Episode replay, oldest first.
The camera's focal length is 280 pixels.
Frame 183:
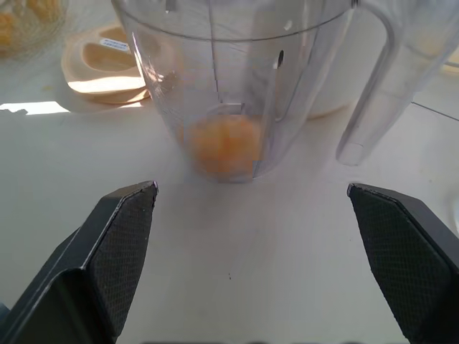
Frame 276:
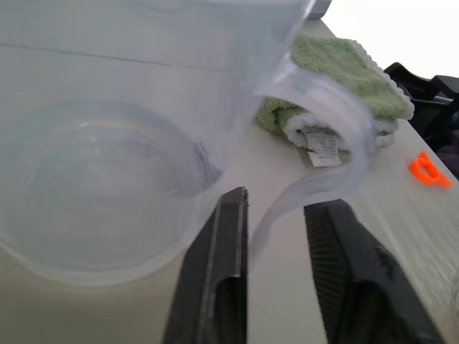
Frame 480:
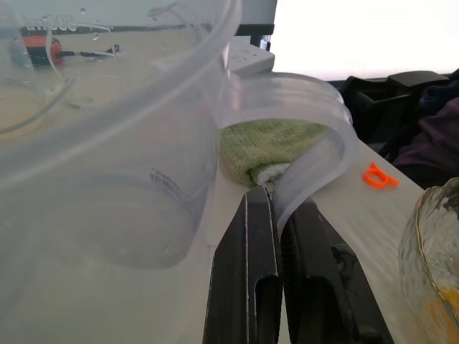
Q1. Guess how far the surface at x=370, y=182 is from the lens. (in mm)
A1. 305 millimeters

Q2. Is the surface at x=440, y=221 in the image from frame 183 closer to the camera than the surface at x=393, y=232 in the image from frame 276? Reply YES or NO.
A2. YES

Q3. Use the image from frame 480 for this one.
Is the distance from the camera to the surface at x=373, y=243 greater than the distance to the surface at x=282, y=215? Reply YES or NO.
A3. YES

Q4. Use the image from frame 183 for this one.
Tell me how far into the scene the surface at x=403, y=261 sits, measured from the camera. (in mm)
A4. 70 millimeters

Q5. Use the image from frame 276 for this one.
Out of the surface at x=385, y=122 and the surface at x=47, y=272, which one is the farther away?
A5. the surface at x=385, y=122

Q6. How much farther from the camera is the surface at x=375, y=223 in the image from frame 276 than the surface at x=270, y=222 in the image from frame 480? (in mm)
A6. 123 millimeters

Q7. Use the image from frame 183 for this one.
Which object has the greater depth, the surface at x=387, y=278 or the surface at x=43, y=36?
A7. the surface at x=43, y=36

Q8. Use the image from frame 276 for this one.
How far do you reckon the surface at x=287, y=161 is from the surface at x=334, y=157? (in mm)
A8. 45 millimeters

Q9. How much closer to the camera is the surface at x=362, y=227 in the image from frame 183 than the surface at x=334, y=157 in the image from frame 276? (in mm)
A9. 127 millimeters

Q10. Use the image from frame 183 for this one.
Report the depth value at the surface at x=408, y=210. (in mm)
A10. 72 millimeters

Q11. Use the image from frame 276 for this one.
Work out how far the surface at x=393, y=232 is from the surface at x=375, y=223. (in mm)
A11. 14 millimeters

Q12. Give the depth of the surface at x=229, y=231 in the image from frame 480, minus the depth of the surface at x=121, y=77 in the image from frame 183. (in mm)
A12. -233 millimeters

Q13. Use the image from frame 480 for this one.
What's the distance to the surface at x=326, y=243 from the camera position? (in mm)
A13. 65 millimeters

